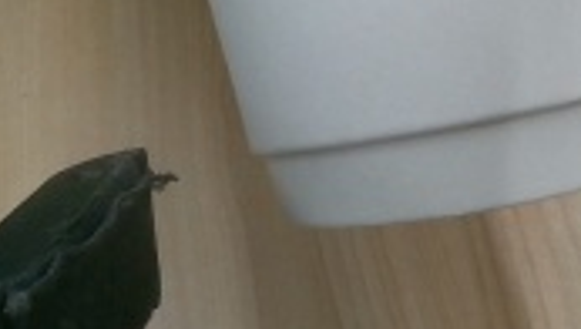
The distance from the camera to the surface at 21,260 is 7.0cm.
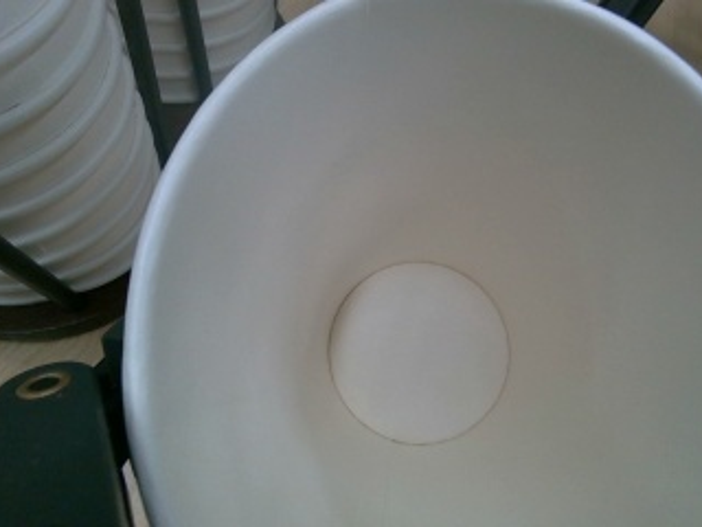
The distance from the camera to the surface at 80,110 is 11.9cm.
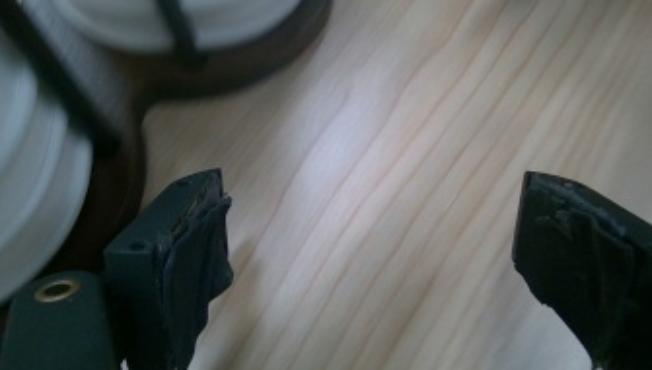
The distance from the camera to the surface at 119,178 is 12.7cm.
